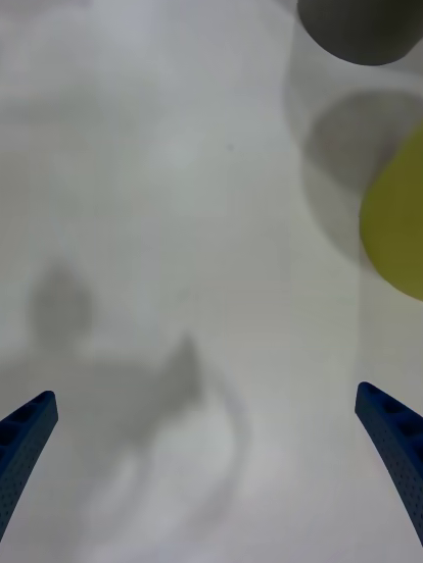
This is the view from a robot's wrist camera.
Say the depth of the spot at 373,6. Give it in cm.
about 39.8 centimeters
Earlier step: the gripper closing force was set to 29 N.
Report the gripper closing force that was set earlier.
29 N
I'd like the distance from the camera to the spot at 419,210. Give it in cm.
about 31.2 centimeters
From the viewpoint of this shot, is point 276,315 under 90 centimeters away?
yes
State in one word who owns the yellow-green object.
Unknown
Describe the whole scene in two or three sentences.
A pale, whitish surface fills most of the view, with soft shadows falling across its lower left. A rounded yellow-green object is cut off at the right edge, and a dark gray rounded object is cut off at the top right. Two blue gripper fingers reach in from the lower left and lower right.
Give me the range from the camera to point 104,294. Give it in cm.
about 35.8 centimeters
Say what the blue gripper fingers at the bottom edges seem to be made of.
They look like molded plastic or a rubbery material.
